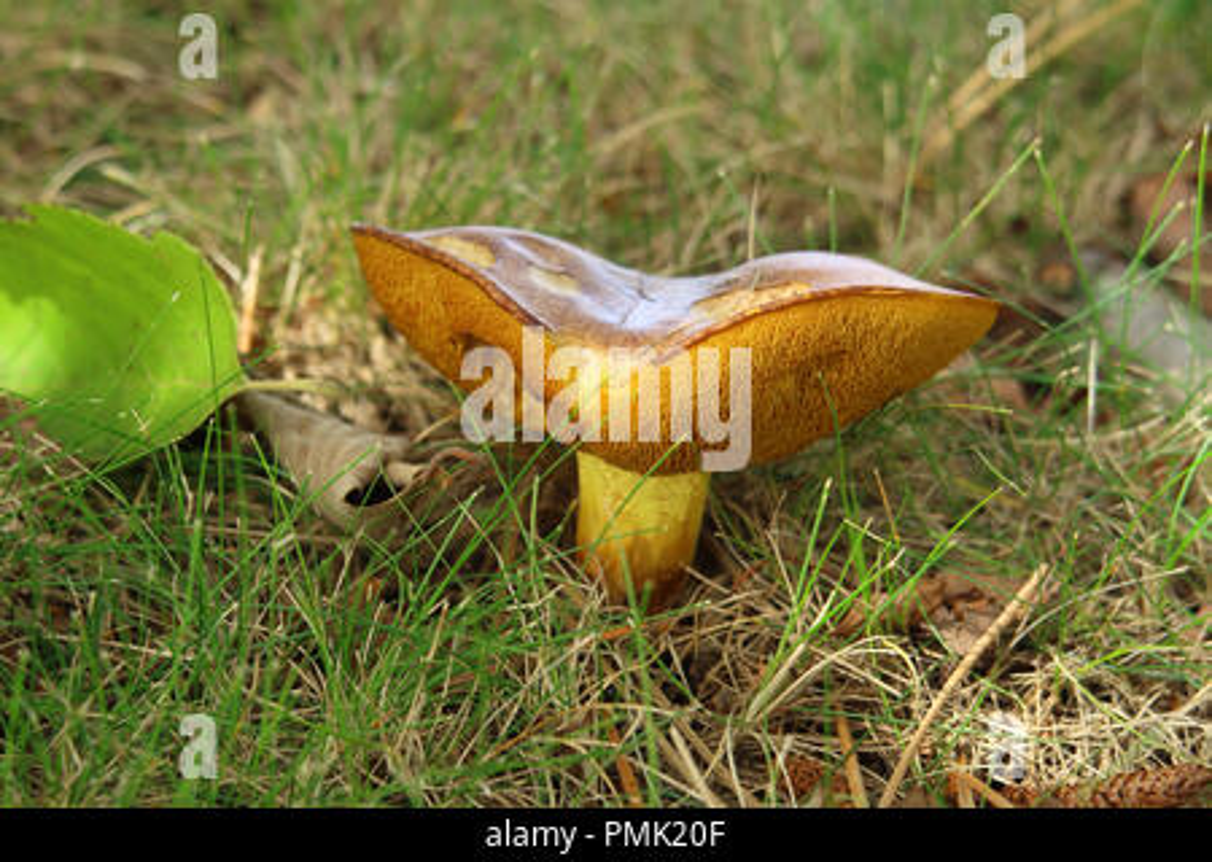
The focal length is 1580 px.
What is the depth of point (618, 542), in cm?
25.6
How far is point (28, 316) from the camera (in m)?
0.255
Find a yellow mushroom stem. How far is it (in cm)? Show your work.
Position in the image: (639, 529)
Endpoints: (596, 456), (671, 596)
Span in pixels = √((671 - 596)² + (596 - 456)²) = 159 px
Actual span ≈ 2.6 cm
Depth = focal length × actual span / span in pixels = 1580 × 2.6 / 159 = 25.8 cm
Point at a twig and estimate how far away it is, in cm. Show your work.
Position in the image: (960, 677)
Endpoints: (882, 806), (1040, 567)
Span in pixels = √((1040 - 882)² + (806 - 567)²) = 287 px
Actual span ≈ 4.6 cm
Depth = focal length × actual span / span in pixels = 1580 × 4.6 / 287 = 25.3 cm
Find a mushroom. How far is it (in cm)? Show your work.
Position in the image: (661, 365)
Endpoints: (391, 321), (979, 338)
Span in pixels = √((979 - 391)² + (338 - 321)²) = 588 px
Actual span ≈ 8.5 cm
Depth = focal length × actual span / span in pixels = 1580 × 8.5 / 588 = 22.8 cm
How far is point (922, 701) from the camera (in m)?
0.243
